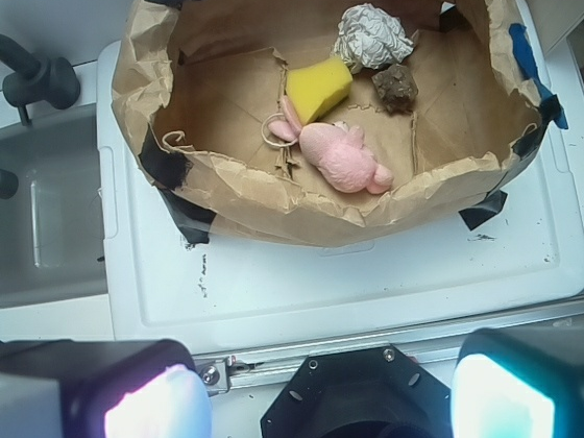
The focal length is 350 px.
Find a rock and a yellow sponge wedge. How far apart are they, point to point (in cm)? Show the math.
Rock: pixel (395, 87), depth ~ 26.7 cm
Yellow sponge wedge: pixel (318, 87), depth ~ 26.8 cm
Difference across the image ~ 6.1 cm
Depth difference = 26.8 - 26.7 = 0.1 cm
Distance = sqrt(difference across the image**2 + depth difference**2) = sqrt(6.1**2 + 0.1**2) = 6.1 cm
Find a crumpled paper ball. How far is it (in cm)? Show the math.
Pixel: (374, 38)
Opposite edges: (342, 16), (395, 63)
Size in pixels = sqrt((395 - 342)**2 + (63 - 16)**2) = 71 px
Physical size ~ 5.5 cm
Distance from the camera = focal length * physical size / size in pixels = 350 * 5.5 / 71 = 27.1 cm
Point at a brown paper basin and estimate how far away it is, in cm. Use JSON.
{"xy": [314, 208], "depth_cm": 16.1}
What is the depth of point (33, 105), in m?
0.329
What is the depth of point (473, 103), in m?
0.285
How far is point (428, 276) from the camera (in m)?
0.283
